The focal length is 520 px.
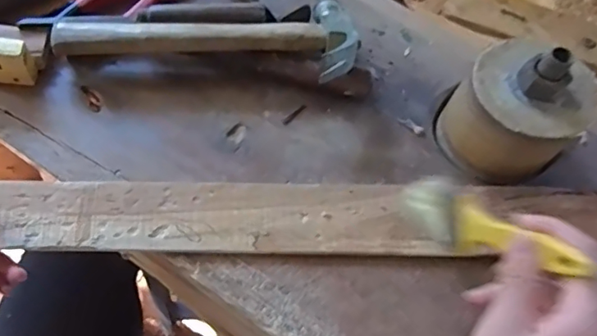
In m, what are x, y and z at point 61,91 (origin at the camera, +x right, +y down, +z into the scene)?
(-0.235, -0.076, 0.496)

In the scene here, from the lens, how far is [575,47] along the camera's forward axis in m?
0.660

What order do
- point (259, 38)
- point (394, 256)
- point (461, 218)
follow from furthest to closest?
point (259, 38) → point (394, 256) → point (461, 218)

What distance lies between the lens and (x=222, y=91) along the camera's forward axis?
1.705 feet

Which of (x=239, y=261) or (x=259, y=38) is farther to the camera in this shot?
(x=259, y=38)

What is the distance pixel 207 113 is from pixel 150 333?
744 millimetres

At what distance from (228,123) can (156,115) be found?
7.0cm

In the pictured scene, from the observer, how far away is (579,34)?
2.185 feet

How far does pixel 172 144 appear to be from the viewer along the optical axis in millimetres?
477

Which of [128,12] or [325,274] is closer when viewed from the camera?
[325,274]

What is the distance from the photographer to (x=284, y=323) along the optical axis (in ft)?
1.346

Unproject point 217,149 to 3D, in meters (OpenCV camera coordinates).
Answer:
(-0.077, -0.016, 0.481)

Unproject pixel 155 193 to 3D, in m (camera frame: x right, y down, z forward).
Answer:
(-0.126, 0.023, 0.440)

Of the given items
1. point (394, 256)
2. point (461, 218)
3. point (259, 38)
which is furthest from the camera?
point (259, 38)

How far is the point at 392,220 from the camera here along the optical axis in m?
0.455

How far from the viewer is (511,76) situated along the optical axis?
468 millimetres

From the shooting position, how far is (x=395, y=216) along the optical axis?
1.499 ft

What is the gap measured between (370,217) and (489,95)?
135mm

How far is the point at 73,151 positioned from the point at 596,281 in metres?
0.406

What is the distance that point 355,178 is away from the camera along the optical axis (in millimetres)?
487

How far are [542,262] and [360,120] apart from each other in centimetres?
22.9

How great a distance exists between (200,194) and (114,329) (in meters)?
0.327

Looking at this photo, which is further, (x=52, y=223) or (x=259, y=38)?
(x=259, y=38)
